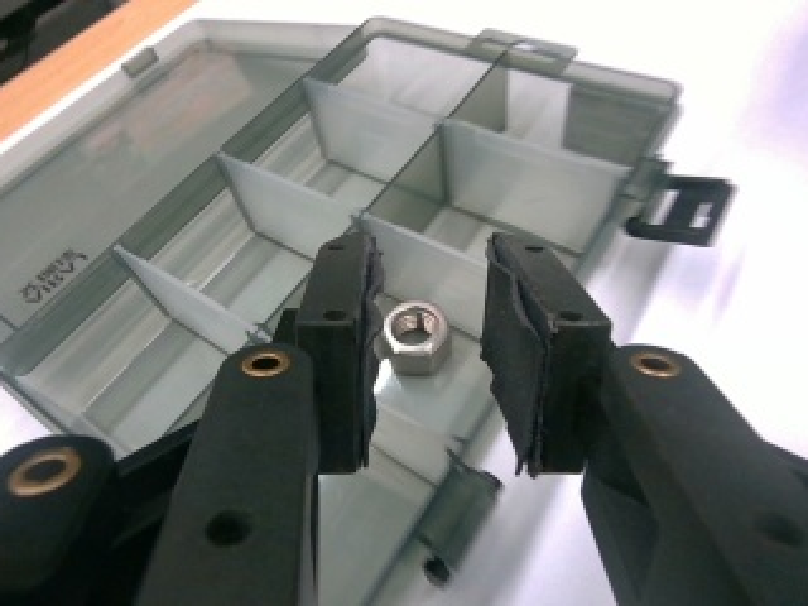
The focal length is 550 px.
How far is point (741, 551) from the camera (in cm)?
4.8
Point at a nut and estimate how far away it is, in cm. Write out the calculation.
Location: (417, 344)
Opposite edges: (416, 301), (416, 372)
Span in pixels = 372 - 301 = 71 px
Physical span ≈ 2.3 cm
Depth = focal length × physical span / span in pixels = 550 × 2.3 / 71 = 17.8 cm
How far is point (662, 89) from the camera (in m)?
0.182
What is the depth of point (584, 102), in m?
0.204
